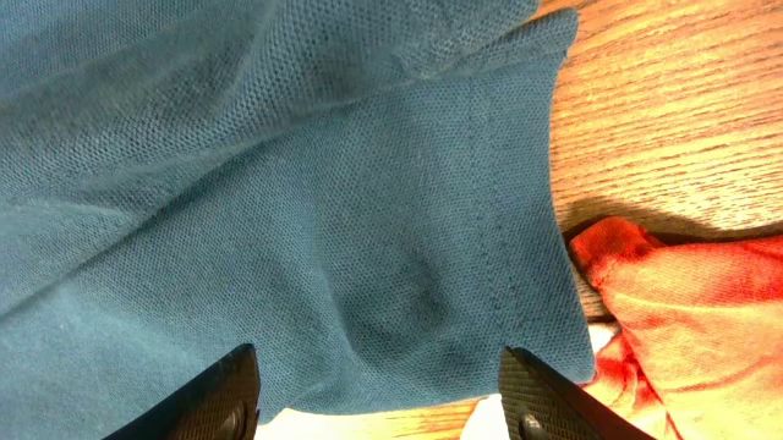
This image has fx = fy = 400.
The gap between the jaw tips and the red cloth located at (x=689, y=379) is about 93 mm.
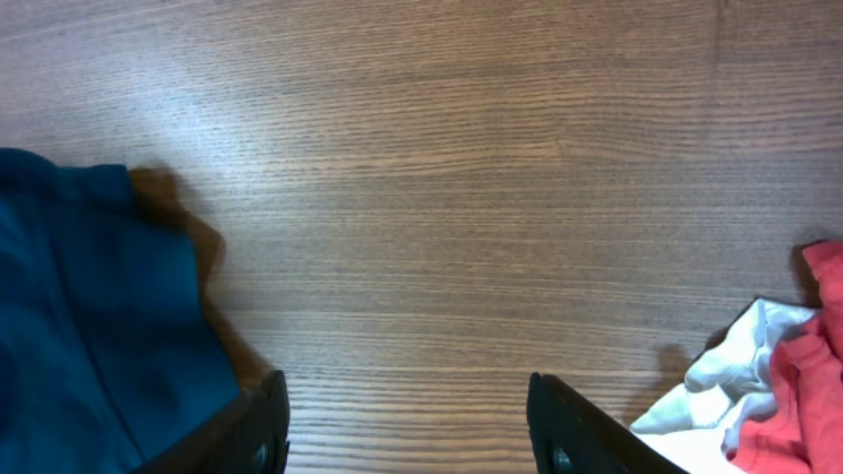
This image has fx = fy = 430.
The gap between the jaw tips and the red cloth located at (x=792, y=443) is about 248 mm.
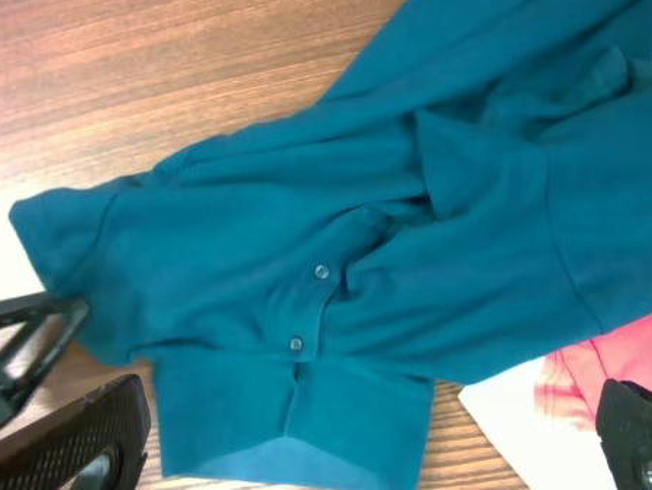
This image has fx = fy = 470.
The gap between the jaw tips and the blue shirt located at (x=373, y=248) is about 266 mm.
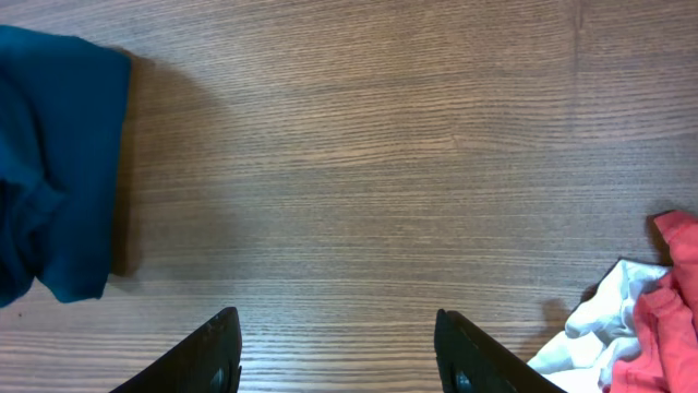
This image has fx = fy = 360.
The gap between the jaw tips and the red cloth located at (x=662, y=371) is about 250 mm.
